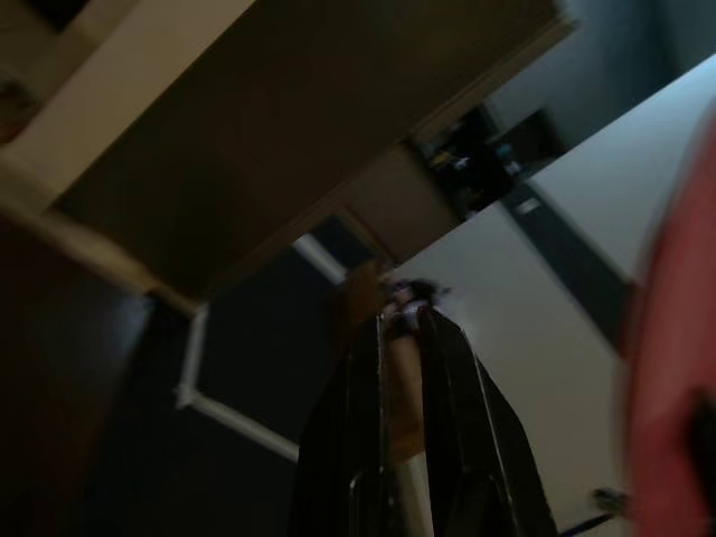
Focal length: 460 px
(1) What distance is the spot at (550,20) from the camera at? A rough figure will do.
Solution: The depth is 97 cm.
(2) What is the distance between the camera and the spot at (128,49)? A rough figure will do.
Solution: It's 90 cm away.
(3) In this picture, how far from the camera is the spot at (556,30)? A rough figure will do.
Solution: 98 cm.
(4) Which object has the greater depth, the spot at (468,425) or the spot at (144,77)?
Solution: the spot at (144,77)
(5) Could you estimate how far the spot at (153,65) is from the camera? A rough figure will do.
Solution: It's roughly 92 cm from the lens.
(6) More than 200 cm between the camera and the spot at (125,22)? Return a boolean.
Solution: false
